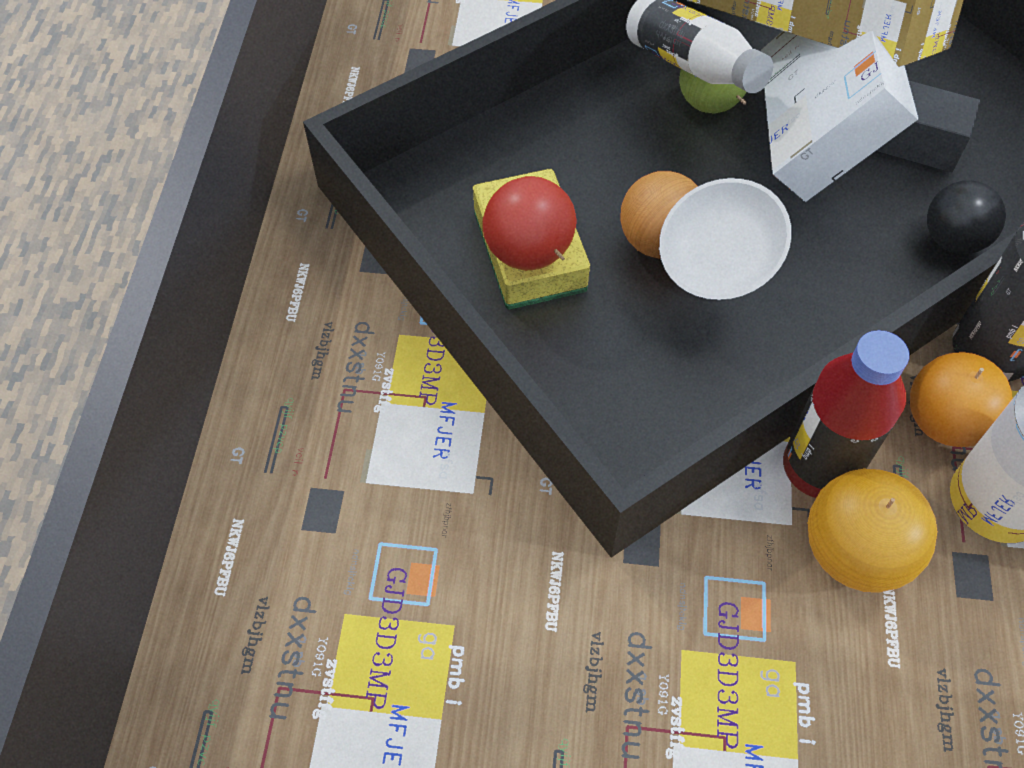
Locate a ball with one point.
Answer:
[966, 217]

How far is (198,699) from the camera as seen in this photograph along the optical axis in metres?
0.683

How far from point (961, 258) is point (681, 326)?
0.774 feet

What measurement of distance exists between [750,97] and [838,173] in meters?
0.165

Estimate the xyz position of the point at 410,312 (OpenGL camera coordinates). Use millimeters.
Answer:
(-78, 55, -834)

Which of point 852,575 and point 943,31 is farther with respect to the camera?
point 943,31

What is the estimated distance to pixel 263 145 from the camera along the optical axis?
0.863 metres

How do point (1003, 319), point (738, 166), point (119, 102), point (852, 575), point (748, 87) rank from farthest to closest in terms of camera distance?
point (119, 102) > point (738, 166) > point (748, 87) > point (1003, 319) > point (852, 575)

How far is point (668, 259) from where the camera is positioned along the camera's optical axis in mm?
792

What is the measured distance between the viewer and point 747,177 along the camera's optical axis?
89.9cm

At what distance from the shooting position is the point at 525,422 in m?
0.739

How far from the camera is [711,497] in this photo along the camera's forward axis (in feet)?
2.471

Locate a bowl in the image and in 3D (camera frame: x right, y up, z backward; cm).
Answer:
(725, 238), at (15.7, 10.7, -79.4)

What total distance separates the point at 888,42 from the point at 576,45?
26.8 cm

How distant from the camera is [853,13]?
81.8cm

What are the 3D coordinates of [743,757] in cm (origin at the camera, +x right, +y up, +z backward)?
(14.2, -23.0, -66.4)

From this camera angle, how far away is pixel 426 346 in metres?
0.818

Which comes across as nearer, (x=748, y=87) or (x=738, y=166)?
(x=748, y=87)

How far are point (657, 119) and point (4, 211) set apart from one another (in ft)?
3.808
